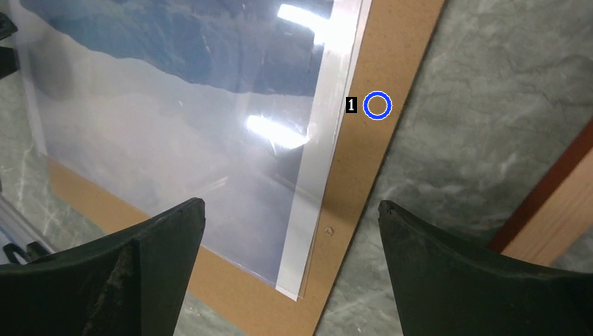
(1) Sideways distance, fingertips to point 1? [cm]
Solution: right by 3.9
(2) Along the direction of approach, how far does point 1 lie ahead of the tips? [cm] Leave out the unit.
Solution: 2.6
